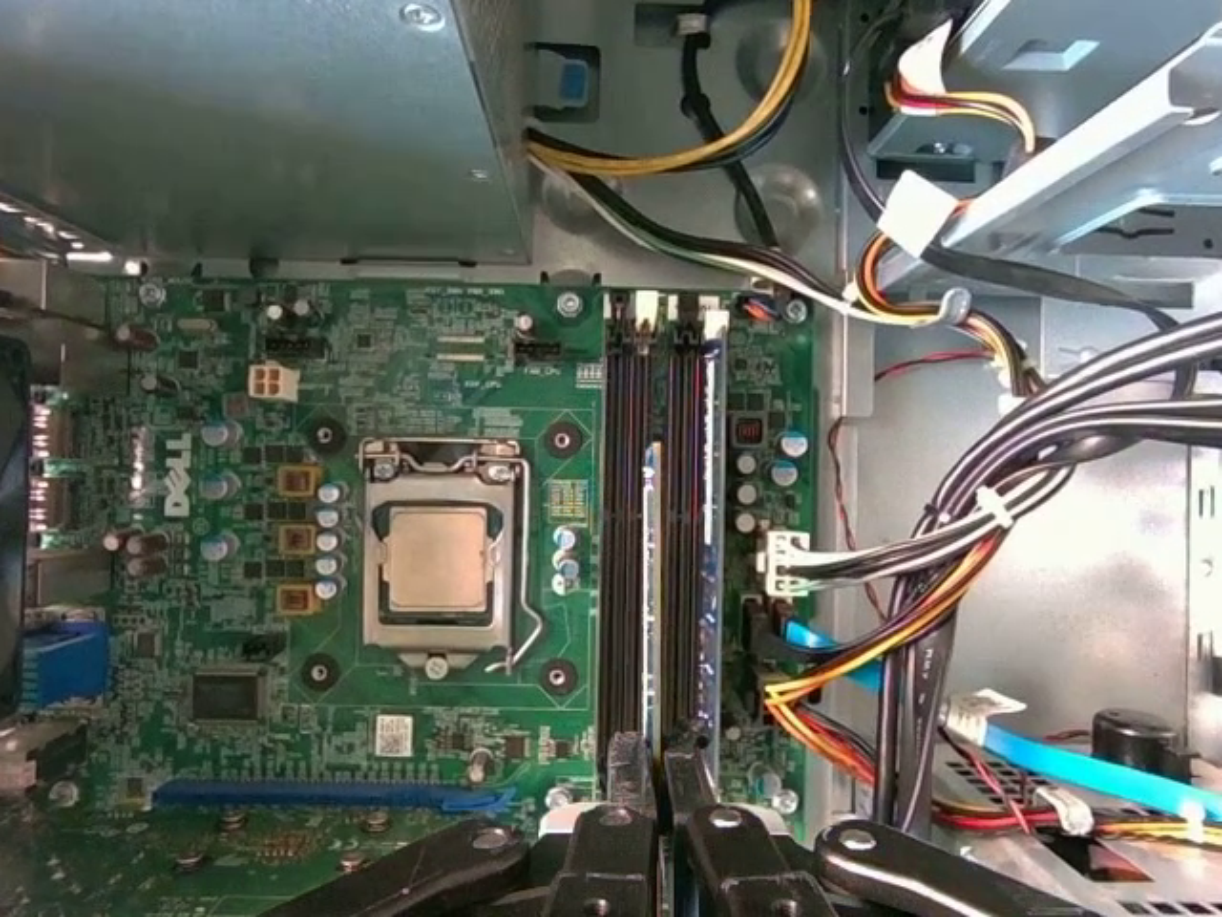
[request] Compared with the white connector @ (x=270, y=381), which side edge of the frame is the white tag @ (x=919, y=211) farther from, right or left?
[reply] left
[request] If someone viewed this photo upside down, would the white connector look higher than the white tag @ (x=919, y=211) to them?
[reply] yes
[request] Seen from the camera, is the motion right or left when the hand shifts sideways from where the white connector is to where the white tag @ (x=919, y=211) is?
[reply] right
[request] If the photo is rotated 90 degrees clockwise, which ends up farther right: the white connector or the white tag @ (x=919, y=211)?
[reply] the white tag
